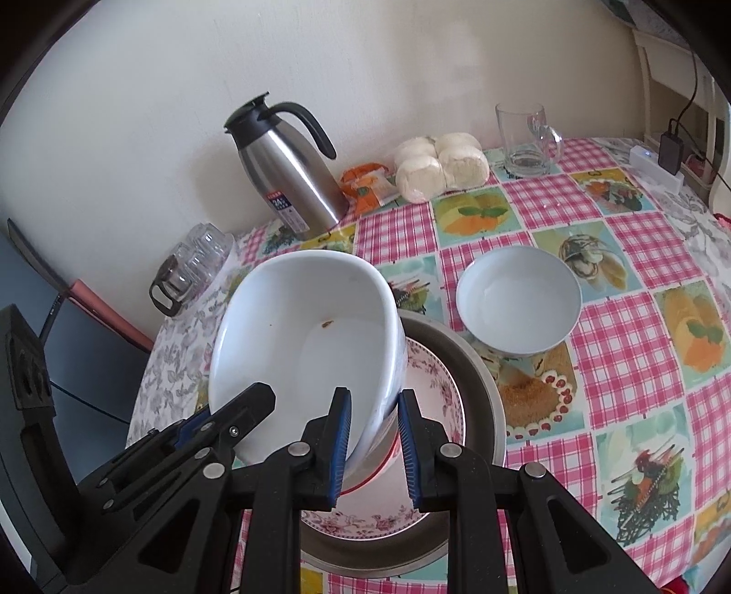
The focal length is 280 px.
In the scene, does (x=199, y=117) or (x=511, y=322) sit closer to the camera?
(x=511, y=322)

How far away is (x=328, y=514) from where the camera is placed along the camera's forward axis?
194 mm

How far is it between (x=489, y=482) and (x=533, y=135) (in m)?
0.45

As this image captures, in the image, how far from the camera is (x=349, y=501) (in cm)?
20.2

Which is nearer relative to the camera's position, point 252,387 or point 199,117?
point 252,387

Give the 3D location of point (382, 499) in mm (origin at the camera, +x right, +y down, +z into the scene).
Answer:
(10, 142, 194)

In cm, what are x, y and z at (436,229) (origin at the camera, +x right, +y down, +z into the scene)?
(9.2, -13.0, 37.2)

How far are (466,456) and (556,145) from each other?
0.42 m

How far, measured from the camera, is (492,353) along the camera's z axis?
255 mm

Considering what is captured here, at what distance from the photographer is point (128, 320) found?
1150 millimetres

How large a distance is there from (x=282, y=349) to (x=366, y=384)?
0.205ft

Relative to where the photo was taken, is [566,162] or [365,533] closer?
[365,533]

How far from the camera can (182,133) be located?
1.416 ft

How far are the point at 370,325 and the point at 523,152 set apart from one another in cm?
39.6

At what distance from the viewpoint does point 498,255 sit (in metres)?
0.25

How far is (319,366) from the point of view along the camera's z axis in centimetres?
18.1

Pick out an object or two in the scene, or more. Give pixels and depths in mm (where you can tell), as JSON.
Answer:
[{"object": "small white bowl", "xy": [518, 303], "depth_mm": 239}, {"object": "glass mug", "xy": [525, 139]}, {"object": "plate", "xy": [434, 389], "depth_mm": 221}]

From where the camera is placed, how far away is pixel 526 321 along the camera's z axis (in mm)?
228
